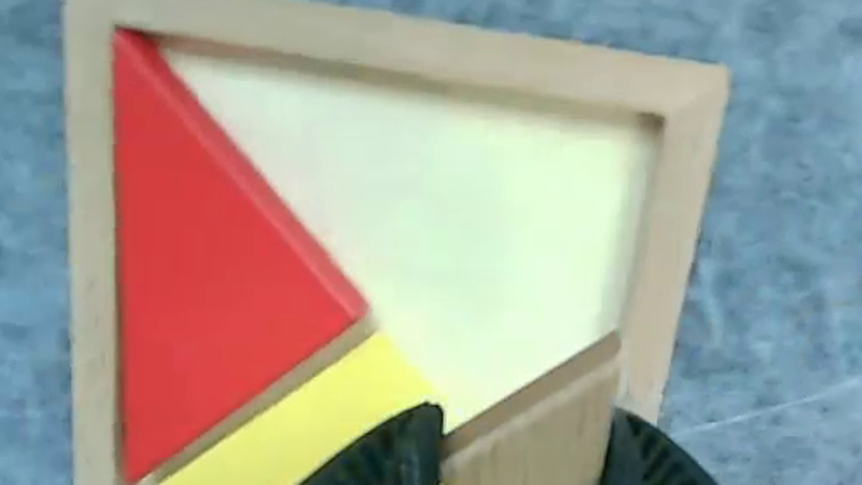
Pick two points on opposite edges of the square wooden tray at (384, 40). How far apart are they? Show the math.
Real span: about 11.9 cm
Opposite edges: (69, 251), (671, 350)
Span in the image = sqrt((671 - 69)^2 + (350 - 251)^2) = 610 px
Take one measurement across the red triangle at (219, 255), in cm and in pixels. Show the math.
Real span: about 4.1 cm
Opposite edges: (117, 257), (325, 253)
Span in the image = sqrt((325 - 117)^2 + (257 - 253)^2) = 208 px
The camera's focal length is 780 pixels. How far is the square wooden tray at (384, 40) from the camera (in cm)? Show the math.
Distance = focal length * real span / span in the image = 780 * 11.9 / 610 = 15.2 cm
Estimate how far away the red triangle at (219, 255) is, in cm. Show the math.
Distance = focal length * real span / span in the image = 780 * 4.1 / 208 = 15.4 cm
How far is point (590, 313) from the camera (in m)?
0.155
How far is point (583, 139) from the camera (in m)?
0.147
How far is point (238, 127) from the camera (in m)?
0.151
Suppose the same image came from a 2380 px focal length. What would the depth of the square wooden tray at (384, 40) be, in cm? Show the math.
Distance = focal length * real span / span in the image = 2380 * 11.9 / 610 = 46.4 cm
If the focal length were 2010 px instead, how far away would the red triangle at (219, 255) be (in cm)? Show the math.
Distance = focal length * real span / span in the image = 2010 * 4.1 / 208 = 39.6 cm
